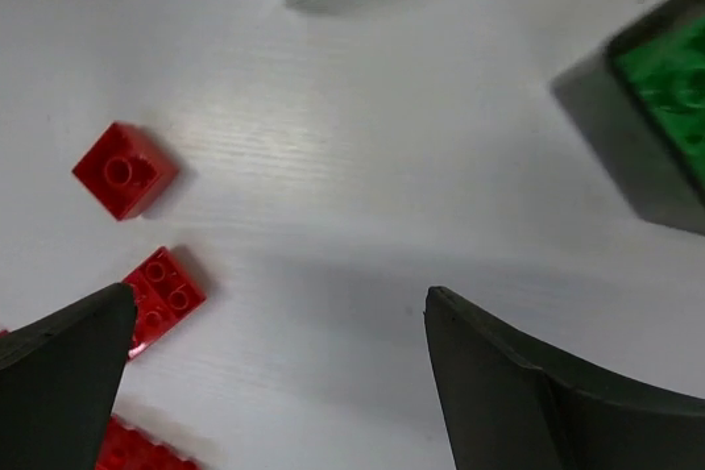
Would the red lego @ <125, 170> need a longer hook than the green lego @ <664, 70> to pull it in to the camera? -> Yes.
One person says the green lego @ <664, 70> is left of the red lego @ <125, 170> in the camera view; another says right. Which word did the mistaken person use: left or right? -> Left.
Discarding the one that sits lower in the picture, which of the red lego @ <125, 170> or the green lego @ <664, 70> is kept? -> The green lego.
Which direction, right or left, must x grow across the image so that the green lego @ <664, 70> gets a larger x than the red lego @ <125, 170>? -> Right.
